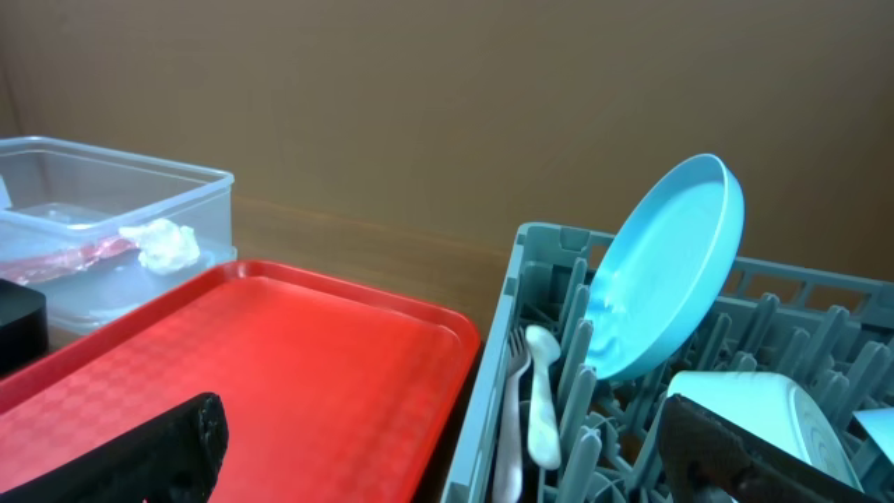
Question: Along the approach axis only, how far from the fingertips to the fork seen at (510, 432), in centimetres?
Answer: The approach-axis offset between the TCP and the fork seen at (510, 432) is 14.5 centimetres.

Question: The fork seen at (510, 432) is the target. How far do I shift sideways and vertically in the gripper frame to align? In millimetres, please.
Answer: Aligning the claw with the fork seen at (510, 432) in the gripper frame takes 43 millimetres to the right and 156 millimetres down.

